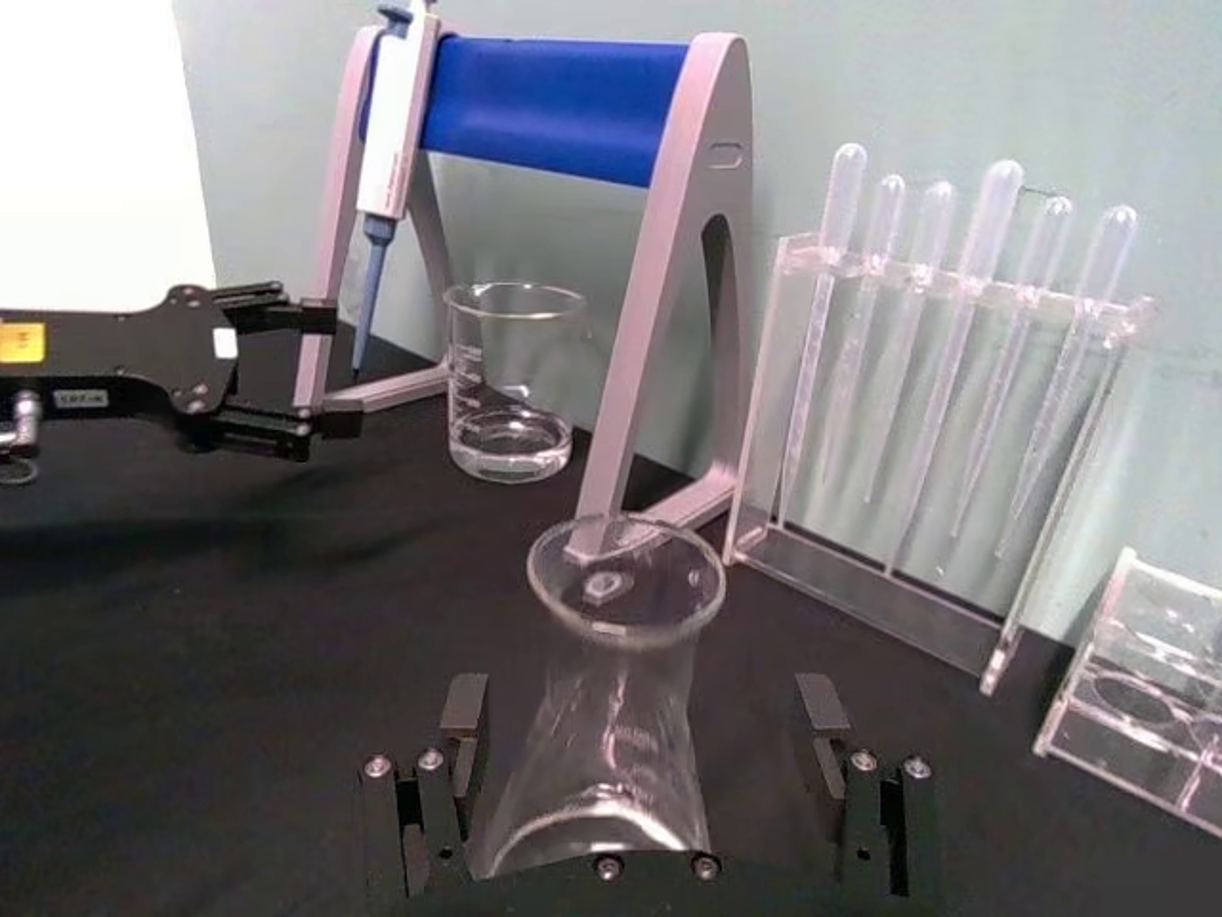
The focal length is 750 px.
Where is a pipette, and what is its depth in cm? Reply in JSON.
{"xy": [1045, 243], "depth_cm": 31.4}
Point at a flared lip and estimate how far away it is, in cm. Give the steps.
Pixel: (558, 295)
Edge pixels: (443, 300), (585, 300)
Apparent size = 585 - 443 = 142 px
Physical size: about 9.2 cm
Distance from the camera = focal length * physical size / apparent size = 750 * 9.2 / 142 = 48.6 cm
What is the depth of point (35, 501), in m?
0.440
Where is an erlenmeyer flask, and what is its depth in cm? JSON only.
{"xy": [631, 663], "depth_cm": 15.6}
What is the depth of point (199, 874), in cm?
24.6
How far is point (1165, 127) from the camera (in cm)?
30.8
